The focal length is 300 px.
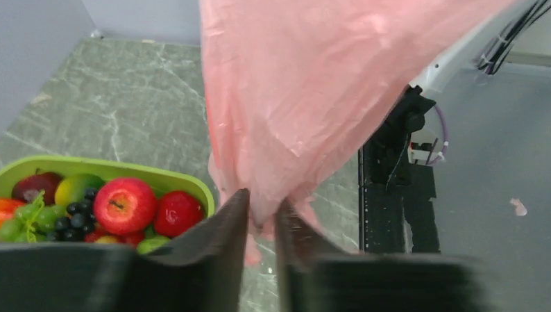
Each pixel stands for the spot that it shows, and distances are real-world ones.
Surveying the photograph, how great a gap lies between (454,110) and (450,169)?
0.522 ft

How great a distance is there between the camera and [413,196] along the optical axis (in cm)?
51.7

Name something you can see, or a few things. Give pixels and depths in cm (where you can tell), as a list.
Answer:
- bag [306, 83]
- red apple [119, 205]: 38.2 cm

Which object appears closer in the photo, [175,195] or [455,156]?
[175,195]

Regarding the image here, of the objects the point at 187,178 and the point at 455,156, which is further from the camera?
the point at 455,156

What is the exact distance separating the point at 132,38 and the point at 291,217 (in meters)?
0.885

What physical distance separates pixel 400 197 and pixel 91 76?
2.348ft

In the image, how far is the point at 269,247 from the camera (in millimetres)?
471

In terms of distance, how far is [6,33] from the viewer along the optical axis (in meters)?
0.580

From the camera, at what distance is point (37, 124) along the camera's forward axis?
608 mm

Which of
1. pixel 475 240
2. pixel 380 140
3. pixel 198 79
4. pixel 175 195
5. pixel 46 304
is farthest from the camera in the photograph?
pixel 198 79

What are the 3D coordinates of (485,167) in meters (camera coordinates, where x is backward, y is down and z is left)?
(-0.553, 0.021, -0.390)

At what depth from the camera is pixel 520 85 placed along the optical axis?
0.683 meters

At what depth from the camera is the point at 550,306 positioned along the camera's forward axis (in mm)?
421

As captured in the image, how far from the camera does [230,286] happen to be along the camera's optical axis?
0.084m

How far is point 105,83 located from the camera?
0.678 metres

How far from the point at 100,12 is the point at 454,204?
0.923m

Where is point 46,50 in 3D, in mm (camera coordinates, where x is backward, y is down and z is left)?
(-672, -239, 518)
